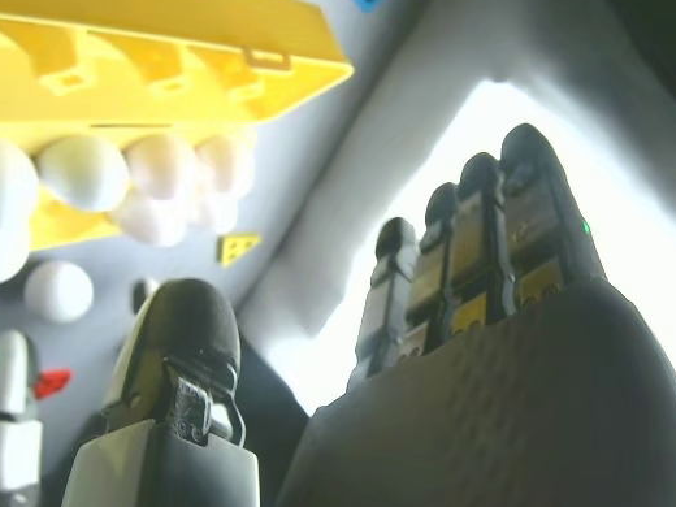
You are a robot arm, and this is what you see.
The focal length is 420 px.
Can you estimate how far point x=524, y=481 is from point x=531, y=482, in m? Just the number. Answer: 0.001
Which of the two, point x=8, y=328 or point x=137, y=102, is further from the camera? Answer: point x=8, y=328
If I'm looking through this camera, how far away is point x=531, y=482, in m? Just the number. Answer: 0.053
